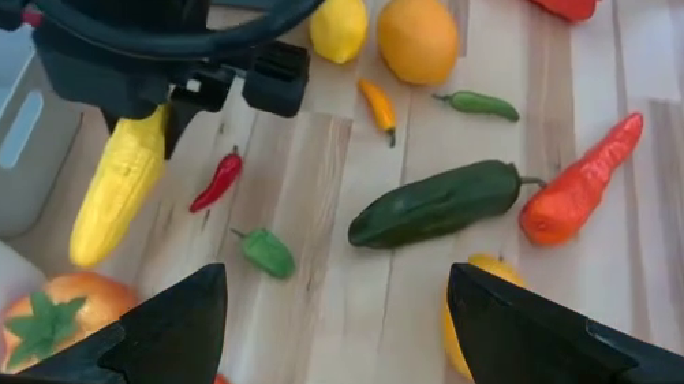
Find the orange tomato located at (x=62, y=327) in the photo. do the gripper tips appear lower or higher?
Higher
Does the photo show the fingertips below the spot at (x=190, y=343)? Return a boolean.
False
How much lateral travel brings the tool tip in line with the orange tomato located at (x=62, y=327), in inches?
left by 5.4
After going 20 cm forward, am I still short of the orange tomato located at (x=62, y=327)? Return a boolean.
False
